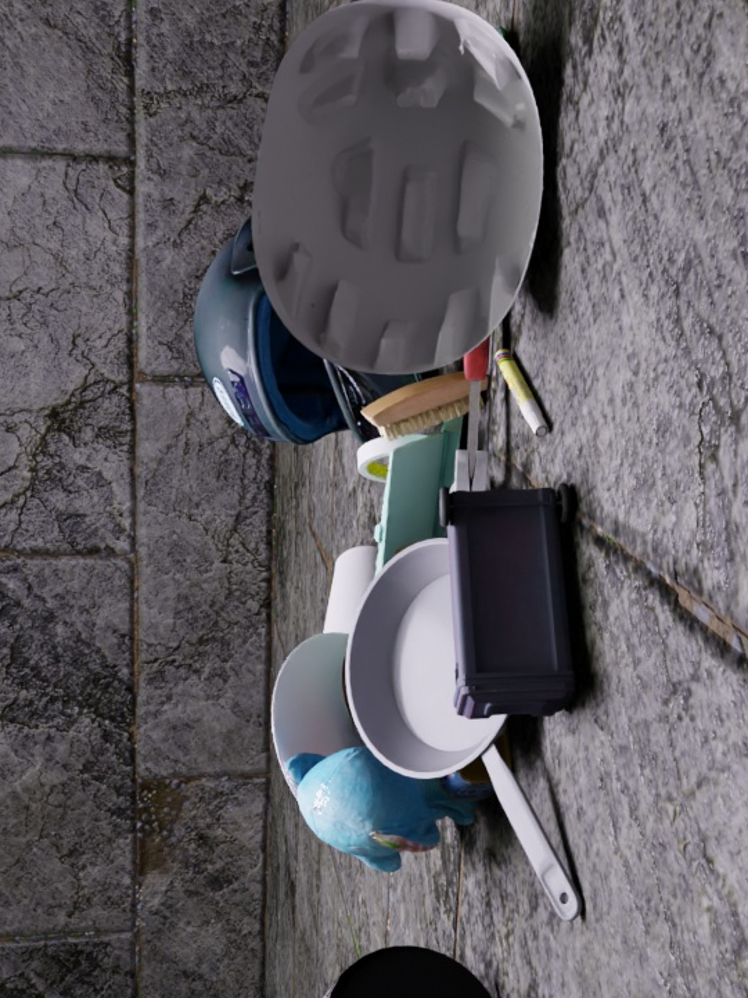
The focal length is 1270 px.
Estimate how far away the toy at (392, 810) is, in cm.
115.2
